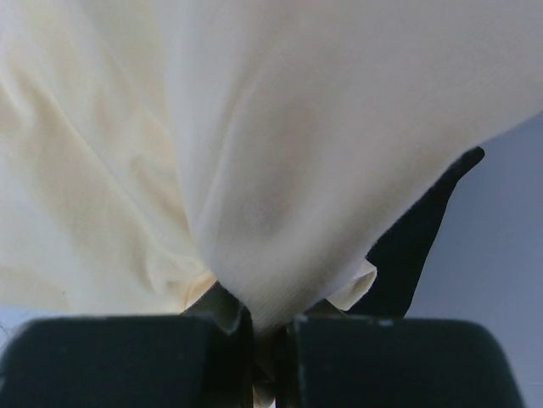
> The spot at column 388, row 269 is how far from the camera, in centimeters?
28 centimeters
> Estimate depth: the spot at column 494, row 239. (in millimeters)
290 millimeters
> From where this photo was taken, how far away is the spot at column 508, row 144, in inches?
12 inches
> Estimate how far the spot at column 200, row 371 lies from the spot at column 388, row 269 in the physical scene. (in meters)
0.27 meters
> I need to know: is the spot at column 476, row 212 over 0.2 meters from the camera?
Yes
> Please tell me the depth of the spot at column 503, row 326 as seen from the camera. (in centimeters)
27 centimeters
